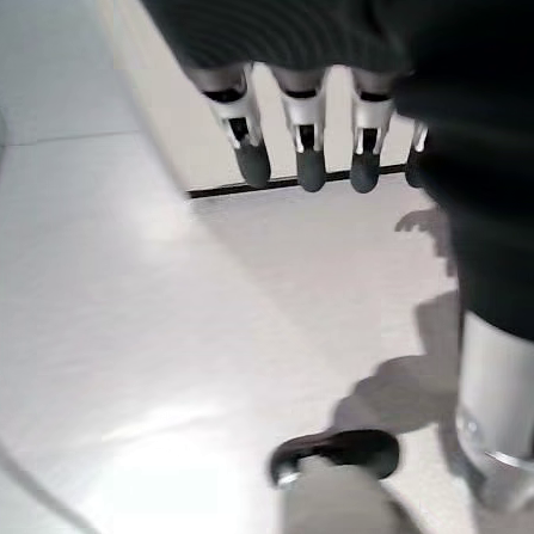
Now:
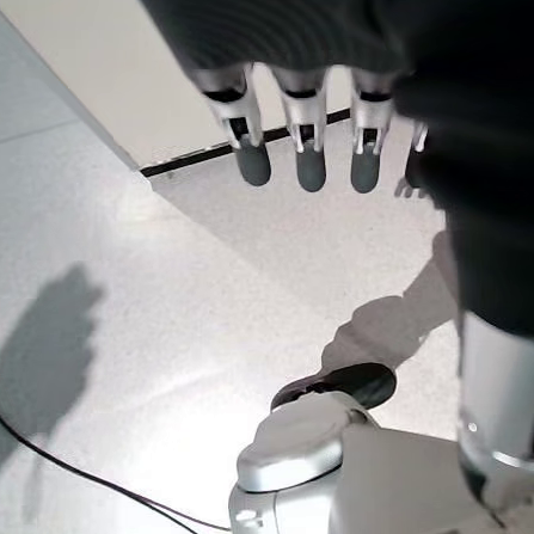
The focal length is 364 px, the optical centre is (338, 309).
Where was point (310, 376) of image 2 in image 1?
[313, 435]
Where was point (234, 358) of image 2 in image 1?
[239, 402]
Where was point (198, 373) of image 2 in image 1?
[199, 411]
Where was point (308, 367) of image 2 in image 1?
[314, 424]
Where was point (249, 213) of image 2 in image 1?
[281, 252]
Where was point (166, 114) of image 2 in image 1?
[220, 148]
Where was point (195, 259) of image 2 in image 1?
[218, 290]
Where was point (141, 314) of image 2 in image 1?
[153, 338]
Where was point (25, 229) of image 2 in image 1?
[56, 232]
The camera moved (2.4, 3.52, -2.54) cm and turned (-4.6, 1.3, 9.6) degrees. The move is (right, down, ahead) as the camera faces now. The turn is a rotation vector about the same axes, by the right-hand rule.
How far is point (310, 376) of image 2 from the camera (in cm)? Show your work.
In image 1: (313, 435)
Lens distortion: small
With the camera's turn undone = (313, 435) rotated by (4.6, -1.3, -9.6) degrees = (324, 406)
Disparity in y = 406 - 376 = 30 px
Pixels from centre = 406 - 309 = 97 px
Depth = (focal length × move down - pixels from centre × move ahead) / disparity = (364 × 3.52 - 97 × (-2.54)) / 30 = (1281.28 - (-246.38)) / 30 = 1527.66 / 30 = 50.9 cm
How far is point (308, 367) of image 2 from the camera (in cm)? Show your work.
In image 1: (314, 424)
Lens distortion: small
With the camera's turn undone = (314, 424) rotated by (4.6, -1.3, -9.6) degrees = (323, 396)
Disparity in y = 396 - 367 = 29 px
Pixels from centre = 396 - 309 = 87 px
Depth = (focal length × move down - pixels from centre × move ahead) / disparity = (364 × 3.52 - 87 × (-2.54)) / 29 = (1281.28 - (-220.98)) / 29 = 1502.26 / 29 = 51.8 cm
